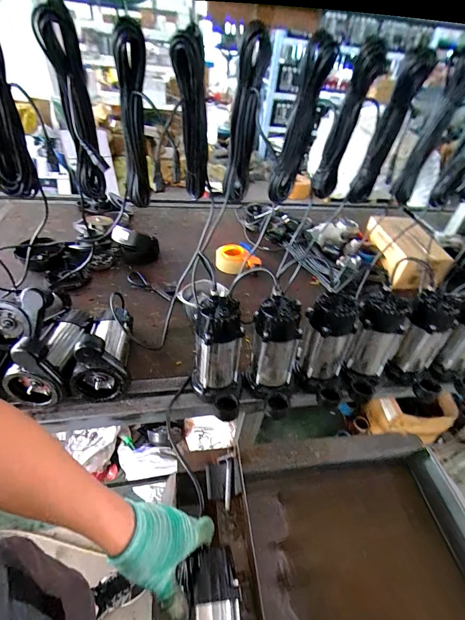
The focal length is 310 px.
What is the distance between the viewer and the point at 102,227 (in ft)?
3.752

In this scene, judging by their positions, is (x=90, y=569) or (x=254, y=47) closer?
(x=254, y=47)

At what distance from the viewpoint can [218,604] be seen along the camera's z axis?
39.6 cm

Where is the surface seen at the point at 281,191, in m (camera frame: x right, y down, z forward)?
(0.136, -0.333, 0.857)

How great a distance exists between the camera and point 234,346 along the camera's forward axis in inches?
25.28

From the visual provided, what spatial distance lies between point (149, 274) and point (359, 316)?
735 mm

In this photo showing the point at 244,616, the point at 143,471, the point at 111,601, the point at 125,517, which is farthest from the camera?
the point at 143,471

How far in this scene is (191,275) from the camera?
919mm

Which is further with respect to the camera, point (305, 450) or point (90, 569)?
point (90, 569)

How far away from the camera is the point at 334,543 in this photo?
82.1 cm

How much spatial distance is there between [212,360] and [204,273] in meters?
0.360

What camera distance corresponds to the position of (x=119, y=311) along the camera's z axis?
0.806 metres

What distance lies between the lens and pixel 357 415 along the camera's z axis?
1.514 meters

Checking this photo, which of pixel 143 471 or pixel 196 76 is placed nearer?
pixel 196 76

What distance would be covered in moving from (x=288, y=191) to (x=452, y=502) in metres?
0.825

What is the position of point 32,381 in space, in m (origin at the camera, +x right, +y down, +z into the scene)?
(-0.415, 0.148, 0.635)

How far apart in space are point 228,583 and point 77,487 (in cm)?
24.9

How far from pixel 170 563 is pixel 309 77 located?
0.905 m

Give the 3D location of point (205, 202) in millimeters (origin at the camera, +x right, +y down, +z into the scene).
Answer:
(-128, -509, 1456)

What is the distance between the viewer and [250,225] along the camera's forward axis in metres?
1.370

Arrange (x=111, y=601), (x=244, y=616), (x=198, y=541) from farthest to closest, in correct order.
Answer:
1. (x=111, y=601)
2. (x=244, y=616)
3. (x=198, y=541)

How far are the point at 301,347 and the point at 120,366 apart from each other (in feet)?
1.415

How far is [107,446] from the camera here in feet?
3.916
